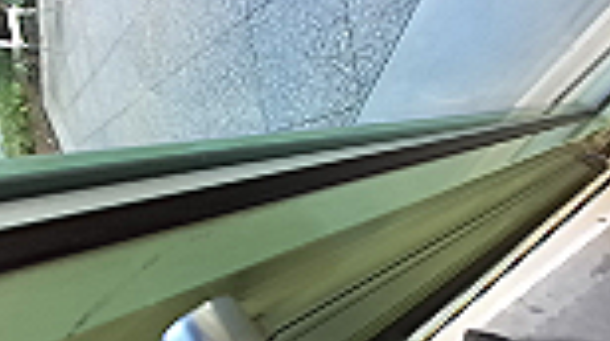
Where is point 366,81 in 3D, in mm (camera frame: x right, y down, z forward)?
(211, -307, 1241)

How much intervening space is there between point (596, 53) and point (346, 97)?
0.724 meters

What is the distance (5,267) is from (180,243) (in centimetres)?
5.9

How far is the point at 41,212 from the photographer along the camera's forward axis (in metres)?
0.128

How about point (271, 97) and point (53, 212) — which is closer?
point (53, 212)

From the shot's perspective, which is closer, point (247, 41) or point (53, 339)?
point (53, 339)

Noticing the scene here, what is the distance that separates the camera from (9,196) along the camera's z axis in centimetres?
13.3

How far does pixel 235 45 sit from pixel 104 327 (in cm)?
161.0

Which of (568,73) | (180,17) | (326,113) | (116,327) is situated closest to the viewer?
(116,327)

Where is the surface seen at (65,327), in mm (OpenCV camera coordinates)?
(-93, 61, 137)

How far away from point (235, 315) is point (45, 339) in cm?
7.5

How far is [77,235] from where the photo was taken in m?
0.127

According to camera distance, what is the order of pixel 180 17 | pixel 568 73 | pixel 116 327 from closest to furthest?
pixel 116 327 → pixel 568 73 → pixel 180 17

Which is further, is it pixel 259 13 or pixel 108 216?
pixel 259 13

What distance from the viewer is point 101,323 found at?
0.150 meters

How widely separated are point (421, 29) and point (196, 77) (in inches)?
47.10

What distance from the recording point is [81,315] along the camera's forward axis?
140 mm

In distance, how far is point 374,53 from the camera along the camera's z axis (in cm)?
119.6

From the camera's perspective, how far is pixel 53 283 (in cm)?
12.3

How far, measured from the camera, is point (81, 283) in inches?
5.18

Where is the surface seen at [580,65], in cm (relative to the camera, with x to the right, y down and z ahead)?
(54.7, -20.9, 72.1)

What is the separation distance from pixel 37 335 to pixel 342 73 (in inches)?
49.03

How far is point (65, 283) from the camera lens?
0.416 ft
